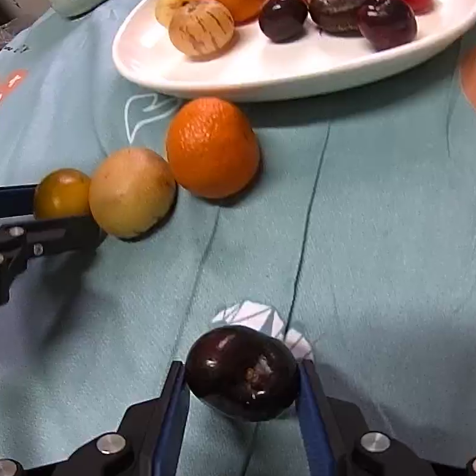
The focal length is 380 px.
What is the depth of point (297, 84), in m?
0.14
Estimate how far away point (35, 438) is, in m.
0.15
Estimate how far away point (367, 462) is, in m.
0.07
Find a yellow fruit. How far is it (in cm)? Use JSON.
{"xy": [132, 192], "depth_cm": 16.1}
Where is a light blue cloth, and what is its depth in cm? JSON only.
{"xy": [452, 300], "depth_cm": 12.2}
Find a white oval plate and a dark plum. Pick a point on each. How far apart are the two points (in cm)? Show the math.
White oval plate: pixel (257, 68), depth ≈ 19.3 cm
Dark plum: pixel (241, 370), depth ≈ 10.3 cm
Gap in the image plane ≈ 14.6 cm
Depth gap = 19.3 − 10.3 = 9.0 cm
Total distance = √(gap in the image plane² + depth gap²) = √(14.6² + 9.0²) = 17.2 cm
